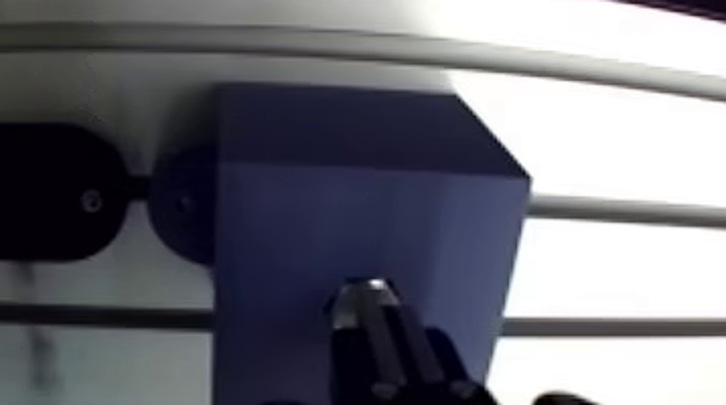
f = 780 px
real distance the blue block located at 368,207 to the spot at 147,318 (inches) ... 4.9
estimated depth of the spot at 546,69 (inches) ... 9.9
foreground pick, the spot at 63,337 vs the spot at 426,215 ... spot at 426,215
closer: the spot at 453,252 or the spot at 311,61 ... spot at 453,252
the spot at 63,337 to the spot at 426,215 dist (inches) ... 6.0
